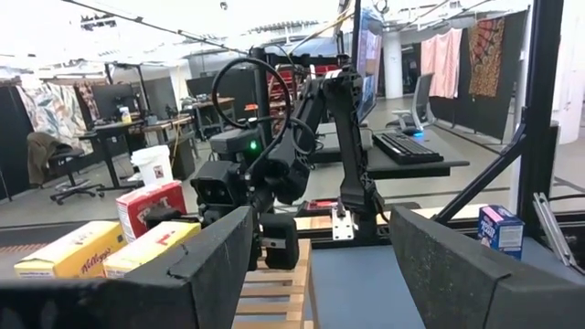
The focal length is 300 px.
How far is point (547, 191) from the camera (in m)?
0.640
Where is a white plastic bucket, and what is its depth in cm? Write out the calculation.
Position in the image: (154, 166)
Opposite edges: (138, 168), (169, 162)
Span in the image = sqrt((169 - 138)**2 + (168 - 162)**2) = 32 px
Physical span ~ 37.5 cm
Distance from the camera = focal length * physical span / span in the image = 300 * 37.5 / 32 = 351.6 cm
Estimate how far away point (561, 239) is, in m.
0.589
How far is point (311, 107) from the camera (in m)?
0.517
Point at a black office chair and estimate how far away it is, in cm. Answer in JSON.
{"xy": [68, 153], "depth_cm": 413.0}
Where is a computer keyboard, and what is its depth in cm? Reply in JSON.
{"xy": [412, 149], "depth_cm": 112.4}
